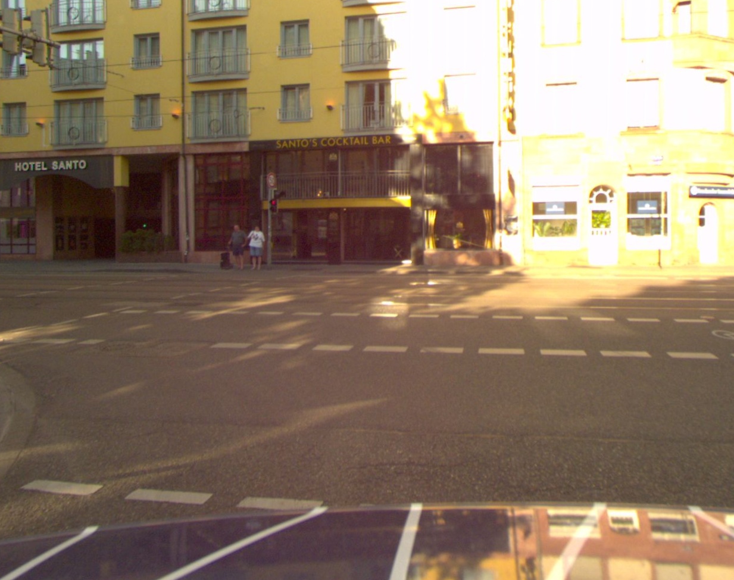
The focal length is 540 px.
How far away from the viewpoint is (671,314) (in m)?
9.78

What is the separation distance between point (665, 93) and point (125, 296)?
19152mm

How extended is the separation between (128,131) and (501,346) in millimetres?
22839

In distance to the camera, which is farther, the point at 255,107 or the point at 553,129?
the point at 255,107

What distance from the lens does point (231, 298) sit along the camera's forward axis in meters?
13.4

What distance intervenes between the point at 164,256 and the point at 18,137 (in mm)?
9248

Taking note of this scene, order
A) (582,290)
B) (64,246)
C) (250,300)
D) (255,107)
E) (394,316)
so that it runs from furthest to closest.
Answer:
(64,246) → (255,107) → (582,290) → (250,300) → (394,316)

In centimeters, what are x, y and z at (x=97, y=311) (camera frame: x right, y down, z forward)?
(-536, 37, 1169)

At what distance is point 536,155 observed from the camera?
20161 millimetres

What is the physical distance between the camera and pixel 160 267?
928 inches

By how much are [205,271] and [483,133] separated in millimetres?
12392

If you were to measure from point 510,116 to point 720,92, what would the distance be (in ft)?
27.0

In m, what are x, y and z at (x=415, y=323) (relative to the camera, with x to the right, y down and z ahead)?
(0.88, 0.53, 9.11)

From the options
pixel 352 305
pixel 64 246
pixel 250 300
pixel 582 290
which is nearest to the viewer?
pixel 352 305

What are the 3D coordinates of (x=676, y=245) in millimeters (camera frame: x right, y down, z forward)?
(11718, -1678, 19209)

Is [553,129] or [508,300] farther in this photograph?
[553,129]

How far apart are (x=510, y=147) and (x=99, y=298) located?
14.8m

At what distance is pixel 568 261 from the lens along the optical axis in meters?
20.3

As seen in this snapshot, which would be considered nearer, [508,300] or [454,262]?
[508,300]

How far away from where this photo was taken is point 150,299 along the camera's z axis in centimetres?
1342

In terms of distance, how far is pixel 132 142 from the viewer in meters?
24.9

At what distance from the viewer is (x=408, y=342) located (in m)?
7.76

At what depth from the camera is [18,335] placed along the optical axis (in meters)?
9.45
